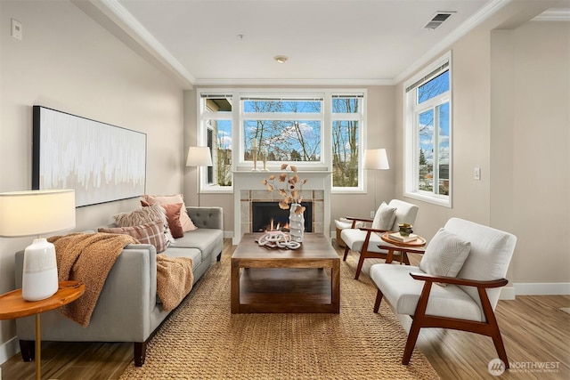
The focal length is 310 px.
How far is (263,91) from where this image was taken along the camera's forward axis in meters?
5.33

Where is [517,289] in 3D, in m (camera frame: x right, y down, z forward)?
(2.31, 0.99, 3.04)

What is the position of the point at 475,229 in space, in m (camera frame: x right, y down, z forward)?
(1.38, 0.28, 2.22)

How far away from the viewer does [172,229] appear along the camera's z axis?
11.2ft

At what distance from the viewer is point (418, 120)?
4.79 meters

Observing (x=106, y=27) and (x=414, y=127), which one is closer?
(x=106, y=27)

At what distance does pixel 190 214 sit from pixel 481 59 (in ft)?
12.3

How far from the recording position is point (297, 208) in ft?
10.1

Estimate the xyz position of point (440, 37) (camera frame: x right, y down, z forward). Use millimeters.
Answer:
(1840, -1803, 3619)

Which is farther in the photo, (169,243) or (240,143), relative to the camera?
(240,143)

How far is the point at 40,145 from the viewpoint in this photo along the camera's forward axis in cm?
220

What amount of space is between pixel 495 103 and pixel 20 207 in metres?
3.70

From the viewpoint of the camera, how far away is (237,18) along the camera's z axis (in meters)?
3.13

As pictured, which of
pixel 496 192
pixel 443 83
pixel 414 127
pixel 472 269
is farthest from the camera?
pixel 414 127

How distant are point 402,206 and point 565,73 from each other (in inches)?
78.8

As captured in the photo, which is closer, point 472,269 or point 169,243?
point 472,269

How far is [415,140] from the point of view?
4855 millimetres

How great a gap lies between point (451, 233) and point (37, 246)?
103 inches

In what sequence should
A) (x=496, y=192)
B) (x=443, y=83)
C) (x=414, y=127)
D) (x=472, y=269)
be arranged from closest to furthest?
(x=472, y=269) → (x=496, y=192) → (x=443, y=83) → (x=414, y=127)

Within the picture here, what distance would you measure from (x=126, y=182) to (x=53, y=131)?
1117 mm

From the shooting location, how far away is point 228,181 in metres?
5.56

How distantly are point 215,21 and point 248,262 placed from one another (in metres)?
2.49

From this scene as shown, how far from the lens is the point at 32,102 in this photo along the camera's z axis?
2170mm
